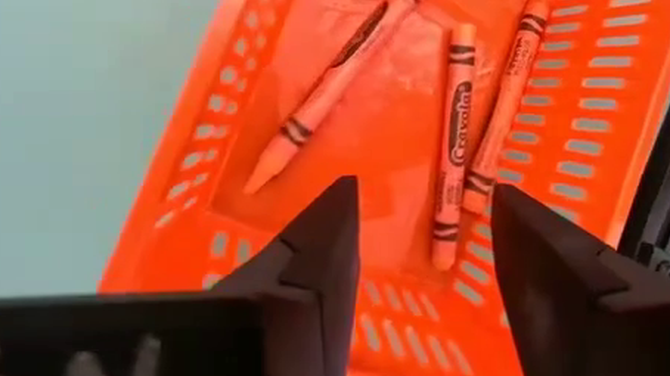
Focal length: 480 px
How far must the arm move sideways so the gripper is aligned with the orange crayon at x=537, y=8?
4.3 cm to the right
wrist view, how much up or down to line the jaws with the orange crayon at x=537, y=8?
3.4 cm up
